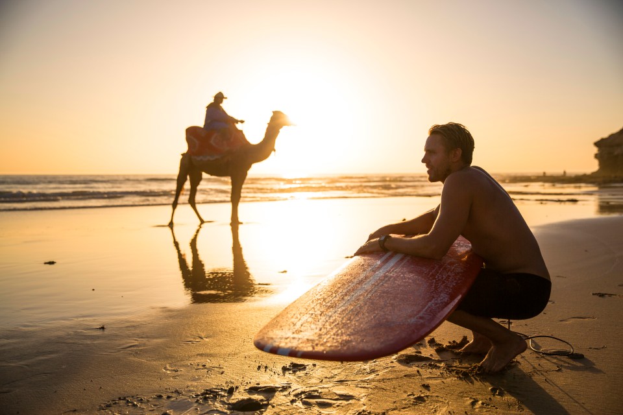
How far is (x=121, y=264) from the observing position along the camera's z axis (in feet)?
18.8

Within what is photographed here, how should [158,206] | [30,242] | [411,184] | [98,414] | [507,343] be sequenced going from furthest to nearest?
1. [411,184]
2. [158,206]
3. [30,242]
4. [507,343]
5. [98,414]

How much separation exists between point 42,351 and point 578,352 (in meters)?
3.30

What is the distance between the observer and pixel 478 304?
2.50 metres

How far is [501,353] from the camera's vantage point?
2480 millimetres

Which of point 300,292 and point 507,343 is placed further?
point 300,292

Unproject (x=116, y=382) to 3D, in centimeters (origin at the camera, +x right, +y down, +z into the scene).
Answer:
(-104, 93, 240)

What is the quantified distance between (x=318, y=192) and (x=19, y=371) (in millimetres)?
22852

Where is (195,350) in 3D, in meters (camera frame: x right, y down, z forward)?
(-0.73, 0.90, 2.85)

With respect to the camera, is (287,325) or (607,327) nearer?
(287,325)

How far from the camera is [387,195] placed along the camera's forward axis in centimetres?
2111

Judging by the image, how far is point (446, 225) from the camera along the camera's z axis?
7.92 ft

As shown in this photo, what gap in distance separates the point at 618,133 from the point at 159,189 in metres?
36.7

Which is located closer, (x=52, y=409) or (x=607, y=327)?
(x=52, y=409)

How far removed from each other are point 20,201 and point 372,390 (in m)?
18.7

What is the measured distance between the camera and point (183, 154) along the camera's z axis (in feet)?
35.1

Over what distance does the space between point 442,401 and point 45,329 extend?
2.80 meters

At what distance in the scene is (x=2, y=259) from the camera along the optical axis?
6.16 meters

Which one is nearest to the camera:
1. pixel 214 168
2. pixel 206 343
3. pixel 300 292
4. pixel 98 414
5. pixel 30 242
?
pixel 98 414

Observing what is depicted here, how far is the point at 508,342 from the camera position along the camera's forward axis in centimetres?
251

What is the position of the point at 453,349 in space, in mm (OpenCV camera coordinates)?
(901, 901, 2871)

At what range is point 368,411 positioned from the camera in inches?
79.7

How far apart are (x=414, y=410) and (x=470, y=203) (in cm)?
109
